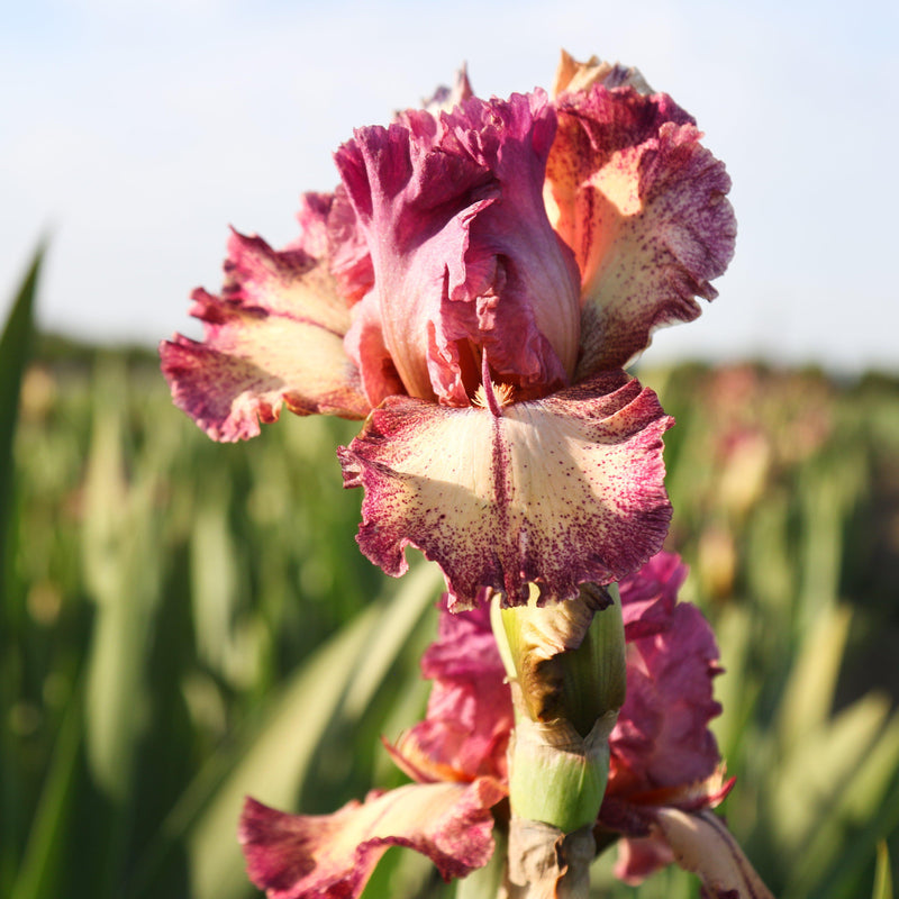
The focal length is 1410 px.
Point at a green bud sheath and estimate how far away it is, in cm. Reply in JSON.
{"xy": [563, 702], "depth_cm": 29.0}
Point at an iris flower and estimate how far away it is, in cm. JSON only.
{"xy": [480, 327], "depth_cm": 29.4}
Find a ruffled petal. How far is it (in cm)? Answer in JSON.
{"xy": [516, 489], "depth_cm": 27.0}
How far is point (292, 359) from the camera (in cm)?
33.3
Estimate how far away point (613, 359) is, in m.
0.304
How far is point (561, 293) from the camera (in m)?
0.301
